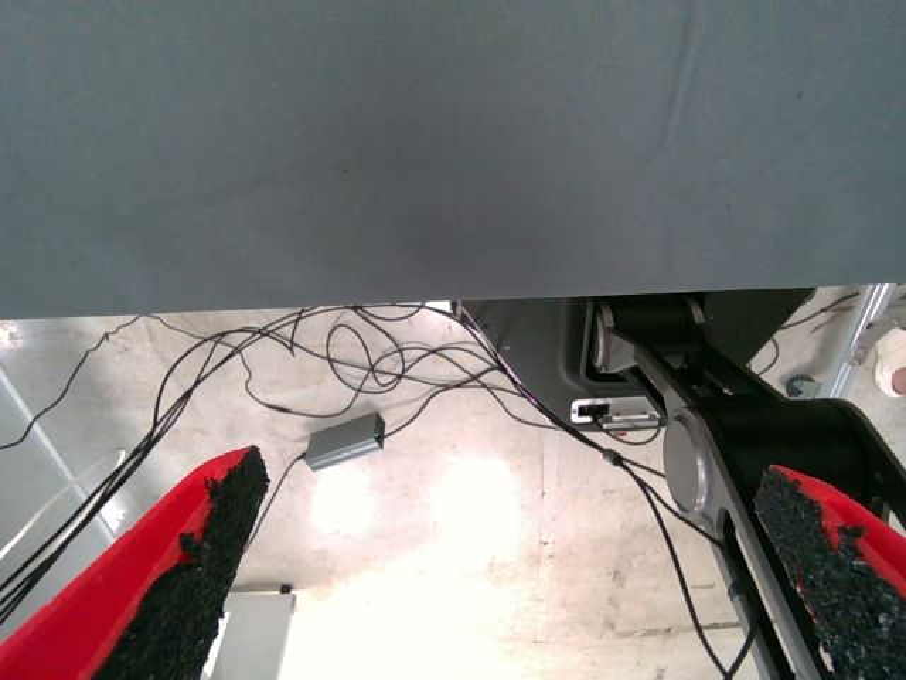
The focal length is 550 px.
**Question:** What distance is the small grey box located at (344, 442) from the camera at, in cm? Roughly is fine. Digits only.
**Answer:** 142

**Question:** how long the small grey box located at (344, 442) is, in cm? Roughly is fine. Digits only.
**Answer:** 22

